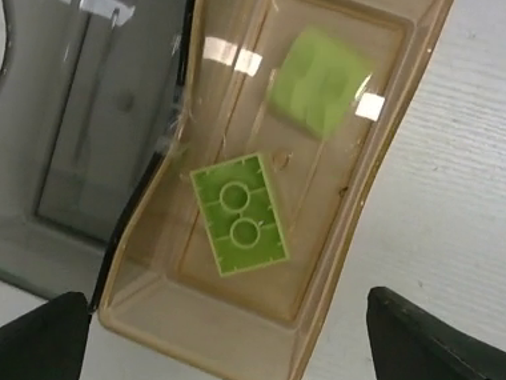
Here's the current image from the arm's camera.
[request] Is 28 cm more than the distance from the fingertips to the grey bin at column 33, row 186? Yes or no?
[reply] yes
